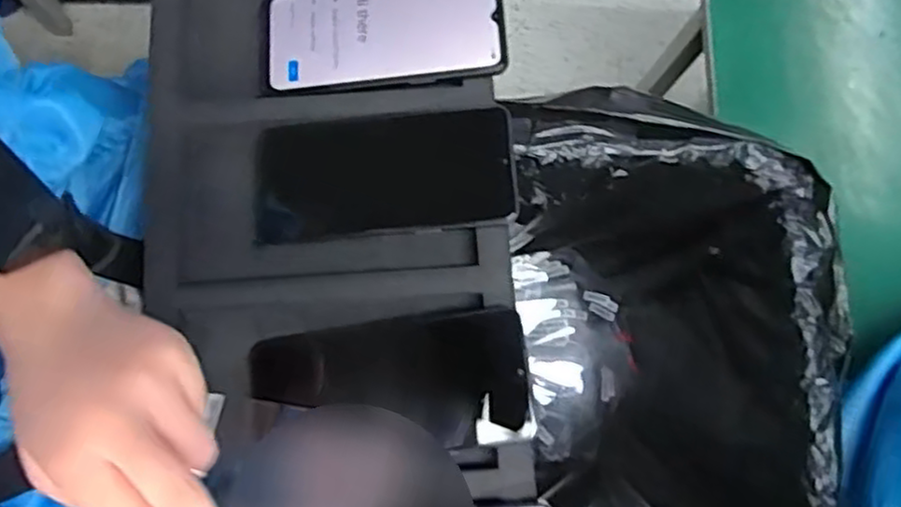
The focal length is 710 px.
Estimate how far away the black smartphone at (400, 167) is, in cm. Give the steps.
Edge pixels: (253, 188), (513, 163)
Physical span parallel to the image plane ≈ 16.6 cm
Span in the image = √((513 - 253)² + (188 - 163)²) = 261 px
Distance from the camera = focal length · physical span / span in the image = 710 · 16.6 / 261 = 45.2 cm
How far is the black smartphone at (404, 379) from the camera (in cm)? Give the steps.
Edge pixels: (251, 397), (525, 359)
Physical span parallel to the image plane ≈ 16.3 cm
Span in the image = √((525 - 251)² + (397 - 359)²) = 277 px
Distance from the camera = focal length · physical span / span in the image = 710 · 16.3 / 277 = 41.8 cm
